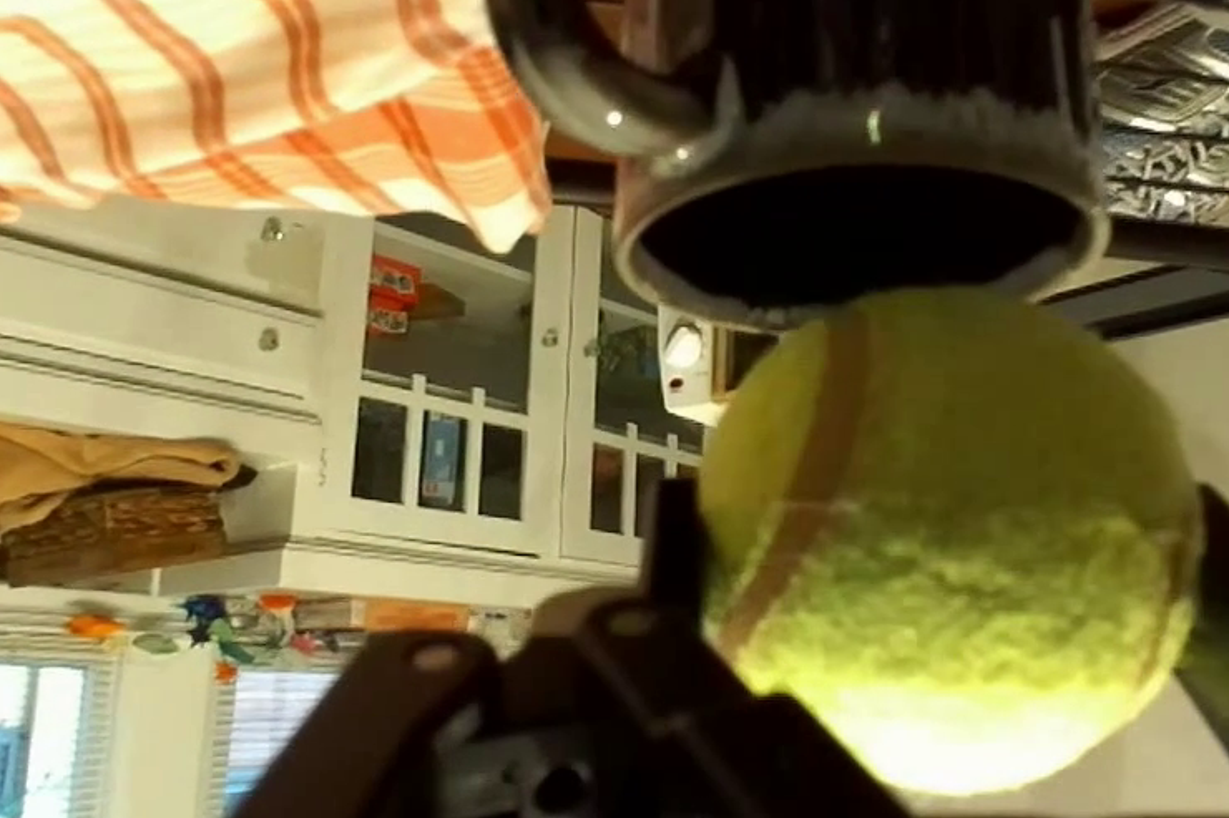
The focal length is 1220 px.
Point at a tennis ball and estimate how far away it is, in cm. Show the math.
Pixel: (945, 483)
Edge pixels: (743, 383), (1163, 683)
Size in the image = sqrt((1163 - 743)^2 + (683 - 383)^2) = 516 px
Actual size ≈ 5.9 cm
Distance = focal length * actual size / size in the image = 1220 * 5.9 / 516 = 13.9 cm
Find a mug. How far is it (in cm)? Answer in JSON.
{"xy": [834, 107], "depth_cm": 15.5}
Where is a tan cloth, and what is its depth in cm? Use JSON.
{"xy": [15, 467], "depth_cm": 182.3}
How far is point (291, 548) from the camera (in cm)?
205.1
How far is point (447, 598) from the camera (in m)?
2.278
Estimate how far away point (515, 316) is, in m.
2.598
